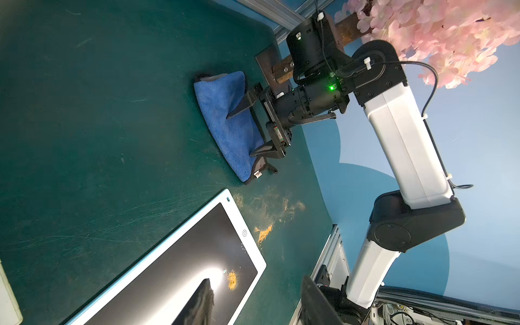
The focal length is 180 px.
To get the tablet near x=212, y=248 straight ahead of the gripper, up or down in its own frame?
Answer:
Down.
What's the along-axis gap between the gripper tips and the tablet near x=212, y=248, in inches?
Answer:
About 6 in.
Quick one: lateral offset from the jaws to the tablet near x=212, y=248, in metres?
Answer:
Left by 0.07 m.
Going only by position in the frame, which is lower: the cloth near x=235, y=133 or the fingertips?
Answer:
The fingertips.
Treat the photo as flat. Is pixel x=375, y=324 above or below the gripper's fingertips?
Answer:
Below.
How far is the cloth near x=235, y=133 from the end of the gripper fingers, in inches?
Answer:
About 12 in.
